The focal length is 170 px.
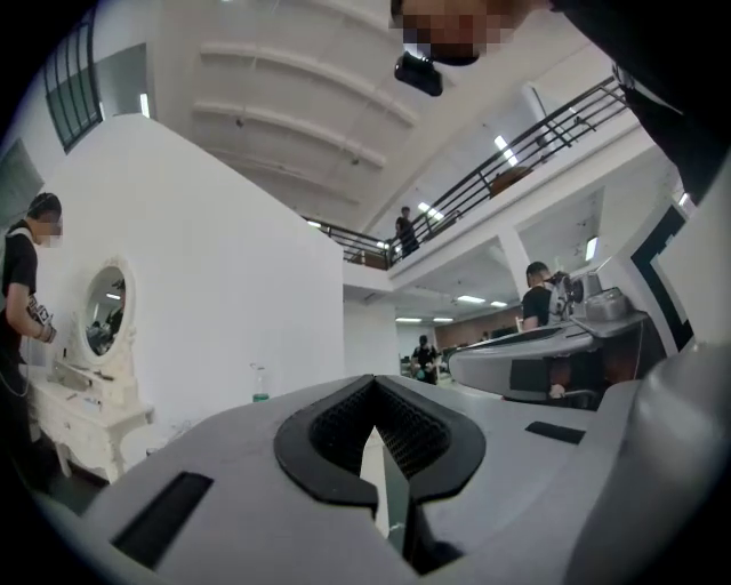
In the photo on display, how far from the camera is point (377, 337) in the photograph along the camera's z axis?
450.3cm

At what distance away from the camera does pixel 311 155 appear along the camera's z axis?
348.6cm

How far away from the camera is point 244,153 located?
3.159 m

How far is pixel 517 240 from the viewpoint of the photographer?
5.622 ft

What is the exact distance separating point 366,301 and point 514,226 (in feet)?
11.477

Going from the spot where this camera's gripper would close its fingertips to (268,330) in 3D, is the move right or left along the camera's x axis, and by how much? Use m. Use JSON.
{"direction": "left", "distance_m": 0.596}

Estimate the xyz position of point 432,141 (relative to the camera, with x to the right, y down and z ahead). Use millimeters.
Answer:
(1357, -3261, 2903)

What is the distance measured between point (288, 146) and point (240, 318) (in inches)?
176.85

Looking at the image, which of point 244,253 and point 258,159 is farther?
point 258,159

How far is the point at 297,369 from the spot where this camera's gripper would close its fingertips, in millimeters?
1025

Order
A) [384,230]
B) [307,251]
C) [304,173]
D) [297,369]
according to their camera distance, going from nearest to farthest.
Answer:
[297,369]
[307,251]
[304,173]
[384,230]

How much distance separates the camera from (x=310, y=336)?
1.053m

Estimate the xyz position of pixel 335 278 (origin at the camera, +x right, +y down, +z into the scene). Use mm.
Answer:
(-264, -104, 1311)

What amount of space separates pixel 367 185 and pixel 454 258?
3.309 metres

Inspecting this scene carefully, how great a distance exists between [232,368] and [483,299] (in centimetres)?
534.8

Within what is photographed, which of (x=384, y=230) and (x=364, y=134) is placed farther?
(x=384, y=230)

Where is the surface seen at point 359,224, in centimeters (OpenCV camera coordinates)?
(-35.0, -230.1, 566.7)

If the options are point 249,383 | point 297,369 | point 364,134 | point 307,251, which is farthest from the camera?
point 364,134

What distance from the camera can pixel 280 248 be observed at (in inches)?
43.83

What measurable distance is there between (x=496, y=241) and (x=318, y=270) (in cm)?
237.7

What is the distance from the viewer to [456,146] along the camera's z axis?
2.790 metres

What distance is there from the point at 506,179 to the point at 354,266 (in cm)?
297.9

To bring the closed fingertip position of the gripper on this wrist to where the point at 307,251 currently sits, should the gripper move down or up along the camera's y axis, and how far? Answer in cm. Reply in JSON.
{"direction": "up", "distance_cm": 35.1}

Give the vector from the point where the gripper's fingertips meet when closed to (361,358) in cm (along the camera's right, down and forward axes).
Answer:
(-20.3, 158.8, 396.5)

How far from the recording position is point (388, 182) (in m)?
4.110

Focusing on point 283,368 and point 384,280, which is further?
point 384,280

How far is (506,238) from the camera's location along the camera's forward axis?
72.45 inches
